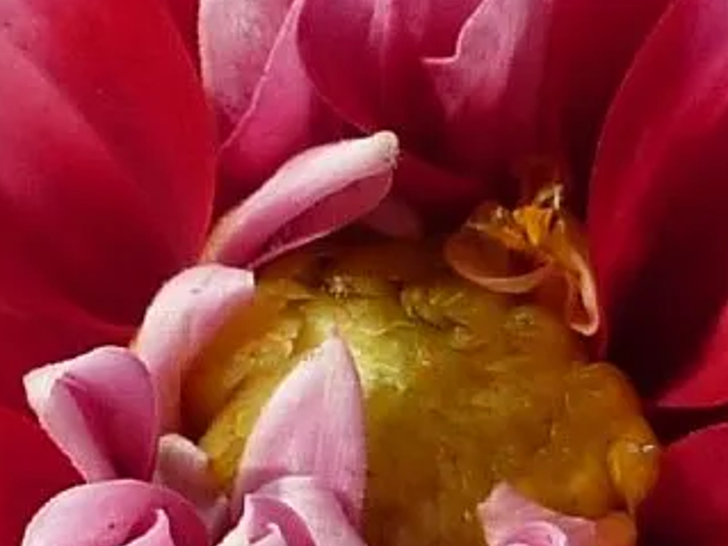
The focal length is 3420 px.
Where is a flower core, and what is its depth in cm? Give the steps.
Pixel: (432, 403)
Edges: (231, 316), (642, 499)
Apparent size = √((642 − 231)² + (499 − 316)²) = 450 px
Physical size ≈ 2.1 cm
Distance = focal length × physical size / apparent size = 3420 × 2.1 / 450 = 16.0 cm
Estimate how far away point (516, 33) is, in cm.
15.6
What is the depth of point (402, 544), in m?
0.161
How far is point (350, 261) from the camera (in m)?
0.167
